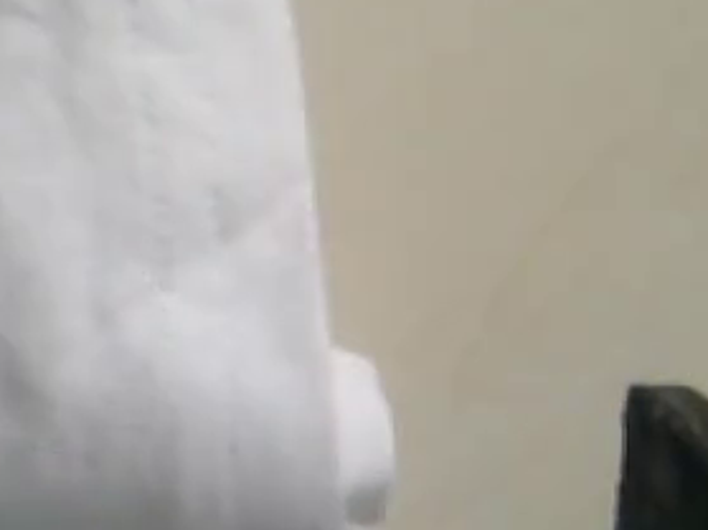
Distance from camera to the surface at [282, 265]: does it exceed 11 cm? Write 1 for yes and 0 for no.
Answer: 1
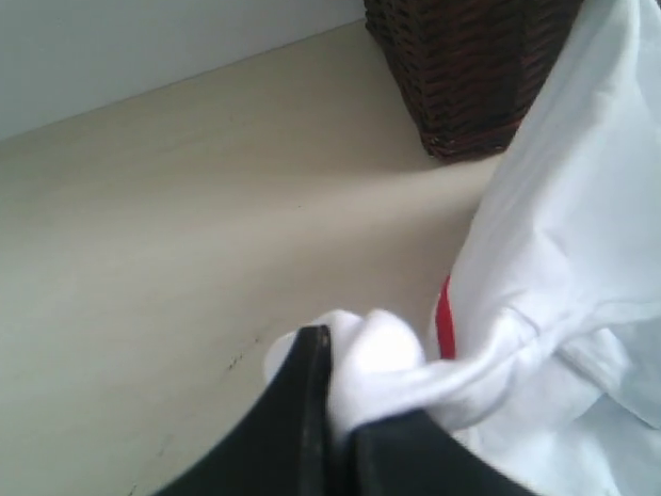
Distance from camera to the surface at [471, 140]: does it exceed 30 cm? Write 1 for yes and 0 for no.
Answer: 1
